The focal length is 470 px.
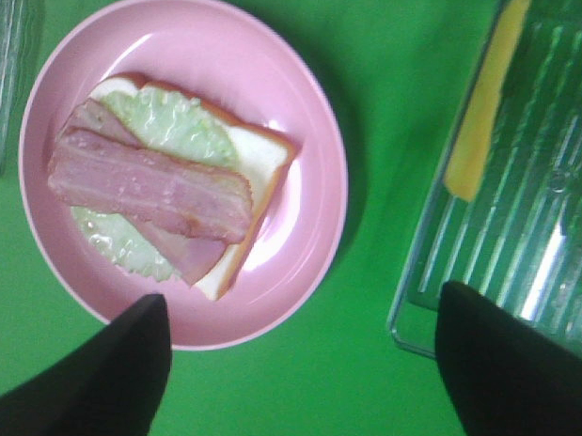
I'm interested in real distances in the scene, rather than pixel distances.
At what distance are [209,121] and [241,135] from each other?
20mm

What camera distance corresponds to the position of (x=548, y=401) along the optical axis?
0.238 ft

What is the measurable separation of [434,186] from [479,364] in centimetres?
19.1

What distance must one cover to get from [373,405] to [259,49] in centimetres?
23.5

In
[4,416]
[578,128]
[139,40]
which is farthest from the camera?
[139,40]

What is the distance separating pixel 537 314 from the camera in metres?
0.279

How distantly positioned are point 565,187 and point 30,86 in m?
0.340

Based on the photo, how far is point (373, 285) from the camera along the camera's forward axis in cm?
29.7

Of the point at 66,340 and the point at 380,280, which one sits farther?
the point at 66,340

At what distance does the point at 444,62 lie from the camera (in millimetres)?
260

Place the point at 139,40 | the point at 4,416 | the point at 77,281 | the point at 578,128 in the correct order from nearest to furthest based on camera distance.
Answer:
1. the point at 4,416
2. the point at 578,128
3. the point at 139,40
4. the point at 77,281

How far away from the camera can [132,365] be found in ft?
0.318

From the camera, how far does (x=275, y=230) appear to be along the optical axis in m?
0.300

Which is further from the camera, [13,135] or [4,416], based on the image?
[13,135]

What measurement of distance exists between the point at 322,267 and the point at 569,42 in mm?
178

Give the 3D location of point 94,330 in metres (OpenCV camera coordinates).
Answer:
(-0.143, 0.082, 0.351)

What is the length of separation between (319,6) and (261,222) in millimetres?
133

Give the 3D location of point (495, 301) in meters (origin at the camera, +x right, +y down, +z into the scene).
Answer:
(0.121, 0.049, 0.282)

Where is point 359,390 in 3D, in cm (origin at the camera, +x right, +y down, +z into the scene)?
(4.5, 11.3, 31.4)

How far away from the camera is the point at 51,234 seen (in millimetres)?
309

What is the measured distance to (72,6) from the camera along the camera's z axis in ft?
0.978

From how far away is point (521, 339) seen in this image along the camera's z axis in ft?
0.296

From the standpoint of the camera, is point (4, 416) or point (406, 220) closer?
point (4, 416)
